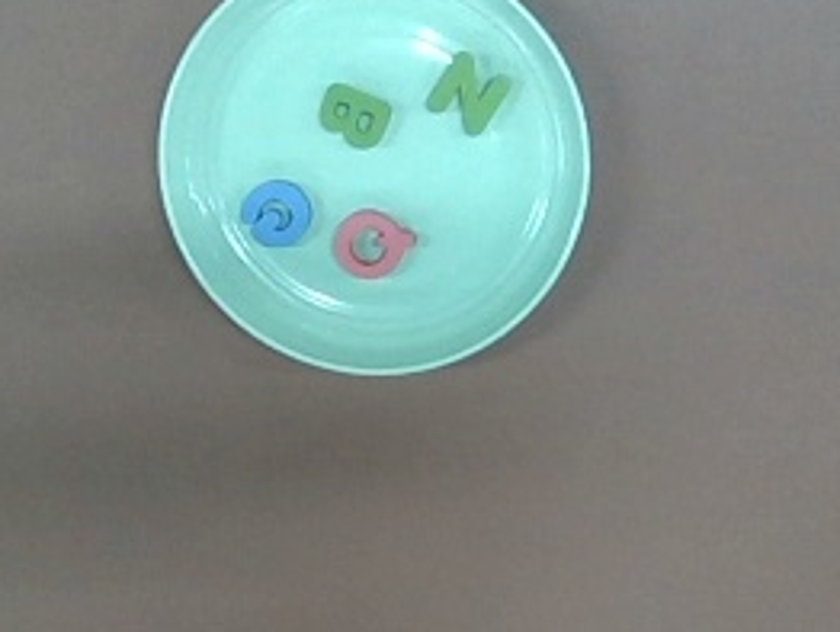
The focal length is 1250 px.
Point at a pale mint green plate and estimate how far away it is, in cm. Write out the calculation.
Position in the image: (373, 149)
Edge pixels: (161, 158), (588, 158)
Size in the image = 588 - 161 = 427 px
Actual size: about 19.7 cm
Distance from the camera = focal length * actual size / size in the image = 1250 * 19.7 / 427 = 57.7 cm
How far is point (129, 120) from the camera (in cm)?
59.0
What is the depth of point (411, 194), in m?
0.59
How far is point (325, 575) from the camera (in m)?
0.64
